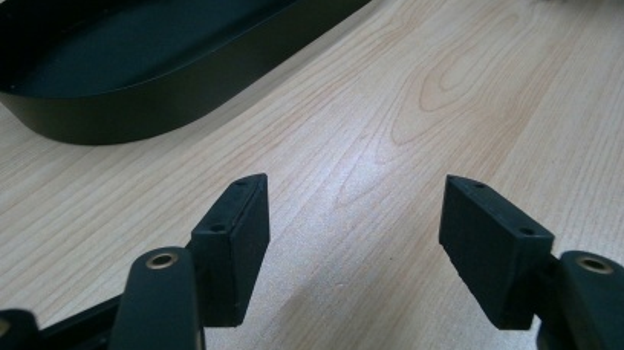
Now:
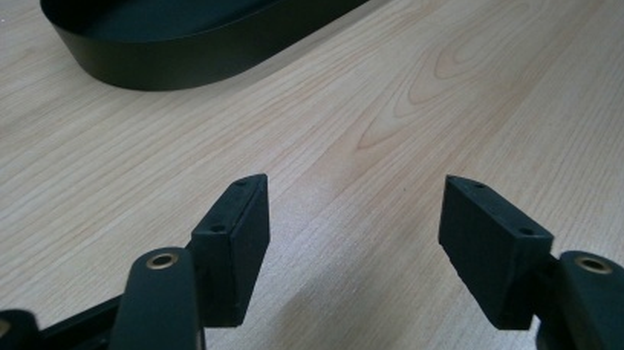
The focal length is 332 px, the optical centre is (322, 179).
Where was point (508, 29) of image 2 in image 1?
[498, 46]
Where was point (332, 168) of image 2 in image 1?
[307, 235]
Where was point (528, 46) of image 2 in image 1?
[521, 65]
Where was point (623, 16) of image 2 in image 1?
[620, 24]
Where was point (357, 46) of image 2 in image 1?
[332, 76]
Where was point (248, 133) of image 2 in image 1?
[210, 194]
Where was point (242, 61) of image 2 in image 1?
[203, 104]
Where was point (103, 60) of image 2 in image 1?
[40, 116]
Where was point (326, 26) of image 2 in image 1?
[298, 53]
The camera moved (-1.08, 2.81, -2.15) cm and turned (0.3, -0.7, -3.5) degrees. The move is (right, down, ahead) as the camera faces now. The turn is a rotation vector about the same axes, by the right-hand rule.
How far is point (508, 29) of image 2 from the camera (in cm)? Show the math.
Match in image 1: (498, 46)
Lens distortion: small
Corrected for the turn = (498, 46) rotated by (-0.3, 0.7, 3.5) degrees = (511, 58)
Disparity in y = 58 - 29 = 29 px
Pixels from centre = 58 - 179 = -121 px
Depth = (focal length * move down - pixels from centre * move ahead) / disparity = (332 * 2.81 - (-121) * (-2.15)) / 29 = (932.92 - 260.15) / 29 = 672.77 / 29 = 23.2 cm
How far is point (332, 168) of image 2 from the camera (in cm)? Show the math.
Match in image 1: (307, 235)
Lens distortion: small
Corrected for the turn = (307, 235) rotated by (-0.3, 0.7, 3.5) degrees = (308, 236)
Disparity in y = 236 - 168 = 68 px
Pixels from centre = 236 - 179 = 57 px
Depth = (focal length * move down - pixels from centre * move ahead) / disparity = (332 * 2.81 - 57 * (-2.15)) / 68 = (932.92 - (-122.55)) / 68 = 1055.47 / 68 = 15.5 cm
